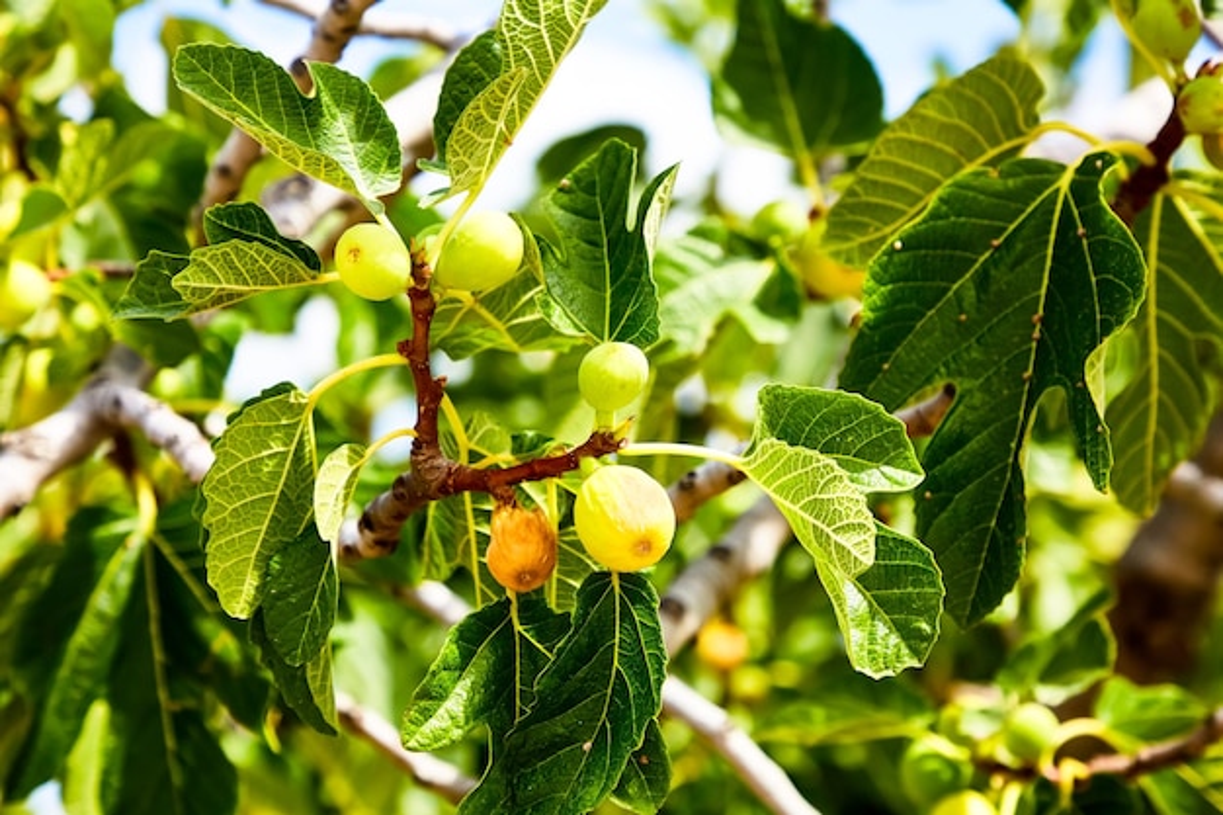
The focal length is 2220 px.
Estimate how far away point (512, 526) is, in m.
0.675
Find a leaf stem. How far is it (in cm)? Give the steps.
Pixel: (682, 452)
Edges: (620, 448), (741, 458)
Span in the image = sqrt((741 - 620)**2 + (458 - 448)**2) = 121 px
Physical span ~ 3.7 cm
Distance from the camera = focal length * physical span / span in the image = 2220 * 3.7 / 121 = 67.9 cm
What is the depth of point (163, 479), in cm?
101.0
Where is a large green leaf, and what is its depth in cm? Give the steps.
Pixel: (995, 344)
Edges: (948, 606), (1030, 161)
Span in the image = sqrt((1030 - 948)**2 + (606 - 161)**2) = 452 px
Physical span ~ 15.9 cm
Distance from the camera = focal length * physical span / span in the image = 2220 * 15.9 / 452 = 78.1 cm
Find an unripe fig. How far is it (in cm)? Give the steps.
Pixel: (624, 518)
Edges: (594, 471), (653, 563)
Span in the image = sqrt((653 - 594)**2 + (563 - 471)**2) = 109 px
Physical span ~ 3.2 cm
Distance from the camera = focal length * physical span / span in the image = 2220 * 3.2 / 109 = 65.2 cm
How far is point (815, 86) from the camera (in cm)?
100.7
